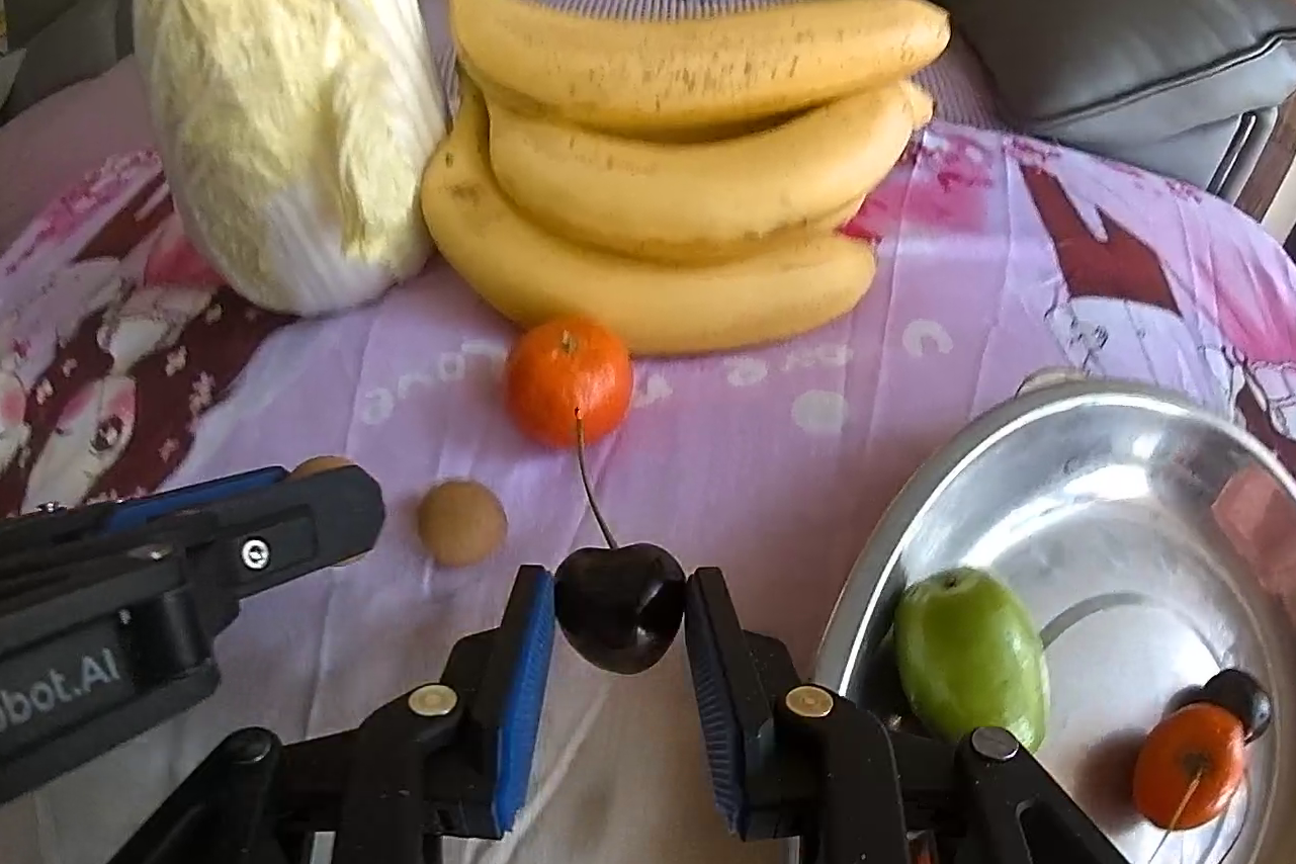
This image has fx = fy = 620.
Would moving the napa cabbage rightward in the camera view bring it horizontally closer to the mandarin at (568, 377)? yes
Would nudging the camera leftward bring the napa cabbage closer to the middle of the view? yes
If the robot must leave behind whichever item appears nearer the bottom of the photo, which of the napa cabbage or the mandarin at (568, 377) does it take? the napa cabbage
